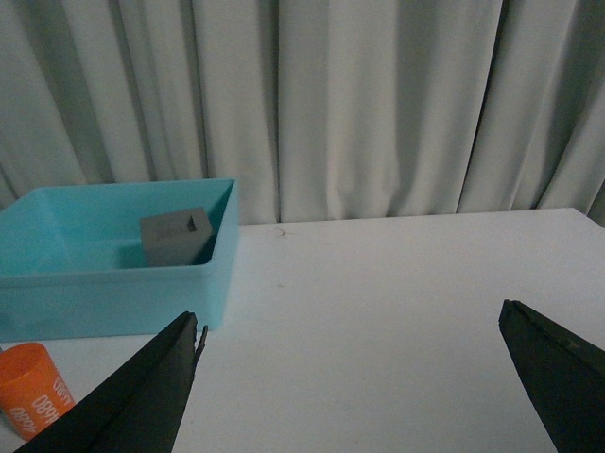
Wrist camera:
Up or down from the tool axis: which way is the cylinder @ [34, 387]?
down

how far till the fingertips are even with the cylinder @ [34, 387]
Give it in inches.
5.1

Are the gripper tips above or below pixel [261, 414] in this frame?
above

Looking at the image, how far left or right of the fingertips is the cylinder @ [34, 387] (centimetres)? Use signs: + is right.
-23.6

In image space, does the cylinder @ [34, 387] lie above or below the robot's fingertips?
below

